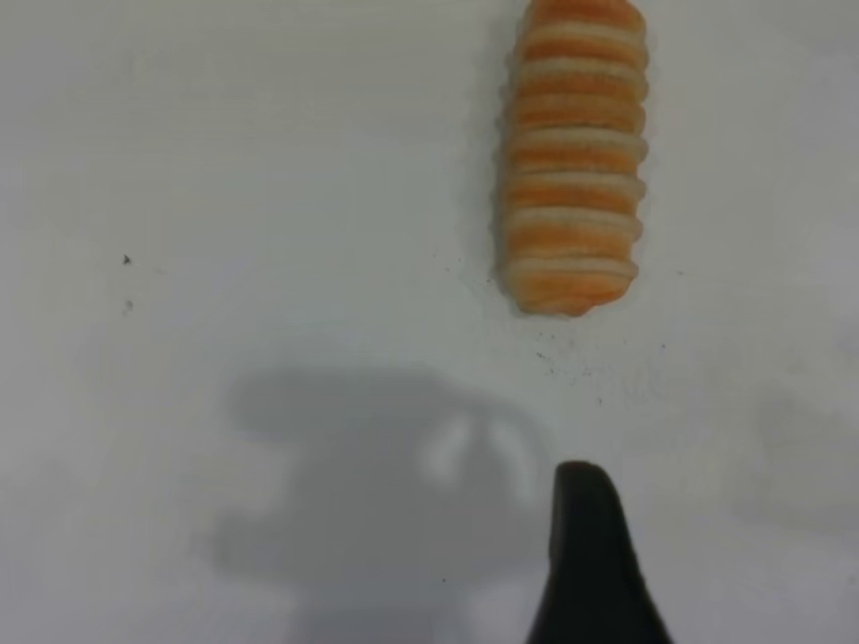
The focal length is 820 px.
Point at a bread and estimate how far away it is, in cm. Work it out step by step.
Position in the image: (575, 154)
Opposite edges: (500, 151), (642, 161)
Size in the image = √((642 − 500)² + (161 − 151)²) = 142 px
Physical size ≈ 5.8 cm
Depth = focal length × physical size / size in the image = 820 × 5.8 / 142 = 33.5 cm
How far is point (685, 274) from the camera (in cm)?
37.0
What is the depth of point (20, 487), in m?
0.333
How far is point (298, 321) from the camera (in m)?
0.352
